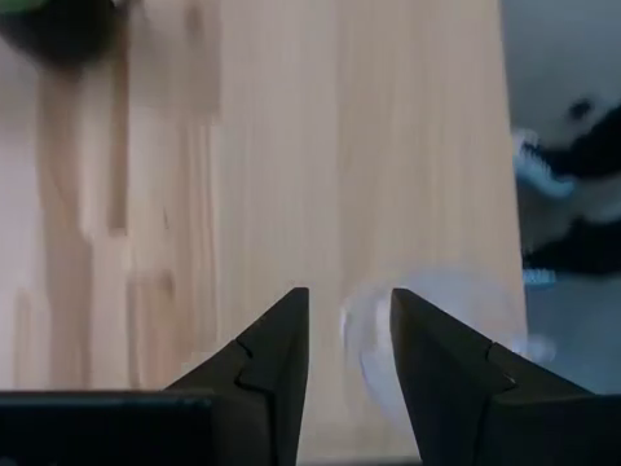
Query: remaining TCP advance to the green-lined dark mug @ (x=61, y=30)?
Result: Around 334 millimetres
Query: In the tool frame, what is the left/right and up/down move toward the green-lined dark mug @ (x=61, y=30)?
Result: Left: 253 millimetres; up: 104 millimetres
